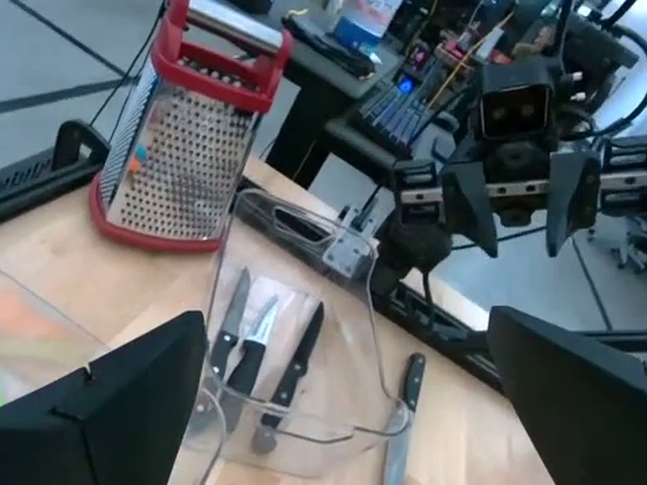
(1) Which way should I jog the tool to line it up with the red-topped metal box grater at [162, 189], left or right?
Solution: Left.
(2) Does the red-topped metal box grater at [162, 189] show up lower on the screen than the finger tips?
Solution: No.
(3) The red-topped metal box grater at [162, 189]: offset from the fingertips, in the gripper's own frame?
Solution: Left 15.5 centimeters / down 4.1 centimeters / forward 34.1 centimeters.
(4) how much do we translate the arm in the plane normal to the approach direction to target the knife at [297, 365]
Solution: Left 1.7 centimeters / down 21.3 centimeters.
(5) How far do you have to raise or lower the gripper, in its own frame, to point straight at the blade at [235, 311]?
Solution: Down 17.1 centimeters.
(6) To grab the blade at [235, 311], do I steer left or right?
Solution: Left.
